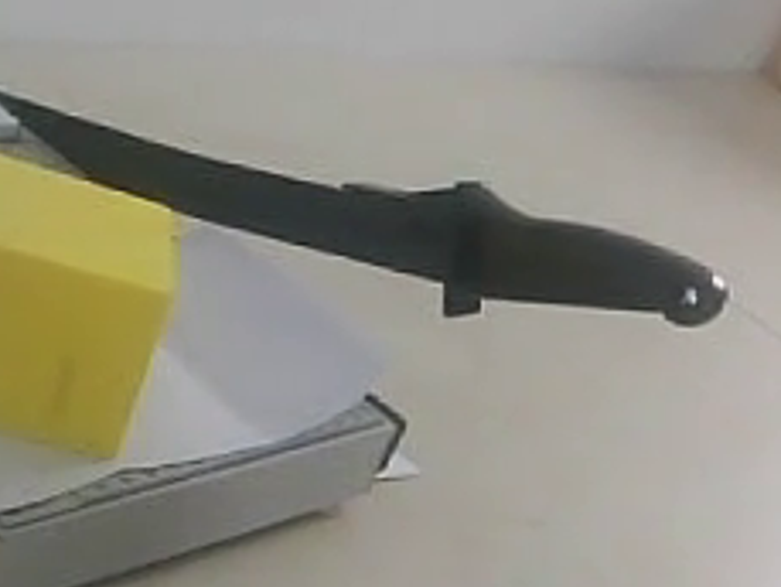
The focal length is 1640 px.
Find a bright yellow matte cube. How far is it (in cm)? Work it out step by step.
Pixel: (59, 291)
Opposite edges: (19, 434), (88, 184)
Span in pixels = √((88 − 19)² + (434 − 184)²) = 259 px
True span ≈ 7.9 cm
Distance = focal length × true span / span in pixels = 1640 × 7.9 / 259 = 50.0 cm
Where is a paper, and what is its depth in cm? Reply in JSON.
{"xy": [254, 363], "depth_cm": 57.6}
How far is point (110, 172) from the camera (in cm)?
65.1
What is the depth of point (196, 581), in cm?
53.1
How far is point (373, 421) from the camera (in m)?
0.584
